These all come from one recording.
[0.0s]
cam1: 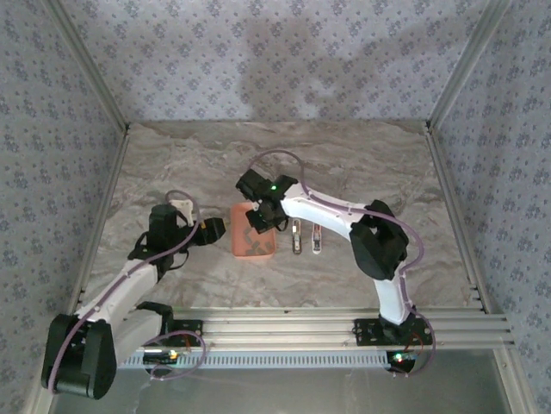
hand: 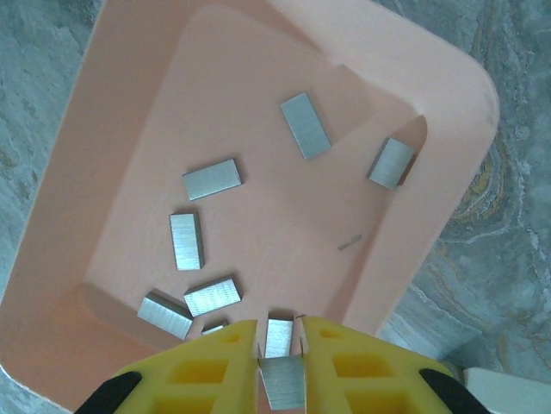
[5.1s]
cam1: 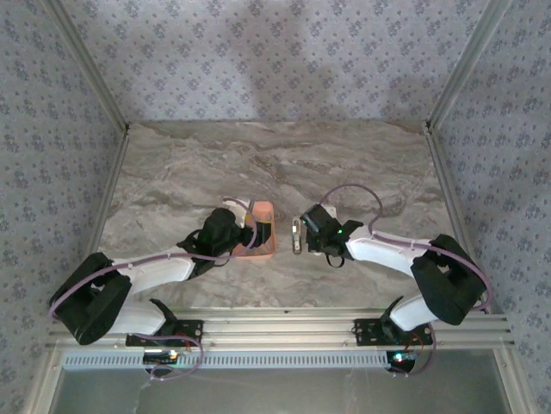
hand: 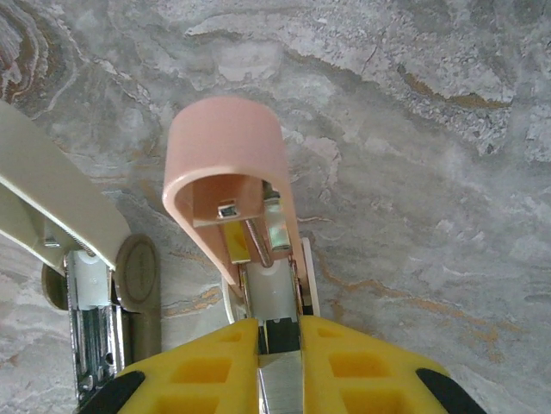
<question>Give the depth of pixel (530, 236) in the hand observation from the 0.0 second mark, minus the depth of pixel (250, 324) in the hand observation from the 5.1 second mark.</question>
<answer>2.6 inches</answer>
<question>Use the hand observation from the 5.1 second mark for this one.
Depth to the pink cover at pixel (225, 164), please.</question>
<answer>approximately 2.4 inches</answer>
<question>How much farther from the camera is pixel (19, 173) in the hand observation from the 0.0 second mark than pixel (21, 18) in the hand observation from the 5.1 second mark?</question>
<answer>1.1 inches</answer>
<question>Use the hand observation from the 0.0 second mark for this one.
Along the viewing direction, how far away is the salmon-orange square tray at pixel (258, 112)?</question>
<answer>approximately 5.9 inches</answer>
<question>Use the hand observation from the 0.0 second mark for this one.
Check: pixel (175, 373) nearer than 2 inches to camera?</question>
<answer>no</answer>
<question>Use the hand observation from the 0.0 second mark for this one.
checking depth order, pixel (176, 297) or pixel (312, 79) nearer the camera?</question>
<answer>pixel (312, 79)</answer>
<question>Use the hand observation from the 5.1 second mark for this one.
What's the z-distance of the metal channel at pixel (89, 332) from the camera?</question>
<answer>approximately 4.3 inches</answer>
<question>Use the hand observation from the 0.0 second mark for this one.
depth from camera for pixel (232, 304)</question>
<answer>approximately 6.4 inches</answer>
